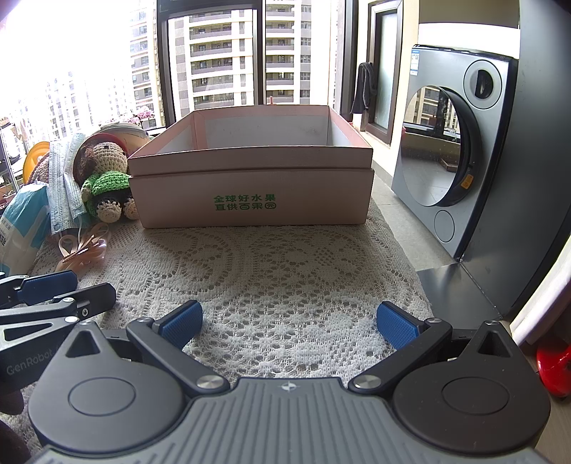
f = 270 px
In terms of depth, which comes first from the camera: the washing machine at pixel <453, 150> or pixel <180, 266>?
Pixel <180, 266>.
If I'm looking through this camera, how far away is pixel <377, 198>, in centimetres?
138.2 centimeters.
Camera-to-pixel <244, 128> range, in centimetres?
35.3 centimeters.
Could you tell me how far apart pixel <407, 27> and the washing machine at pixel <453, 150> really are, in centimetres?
83.5 centimeters.
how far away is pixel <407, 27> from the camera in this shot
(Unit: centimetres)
96.0 centimeters.
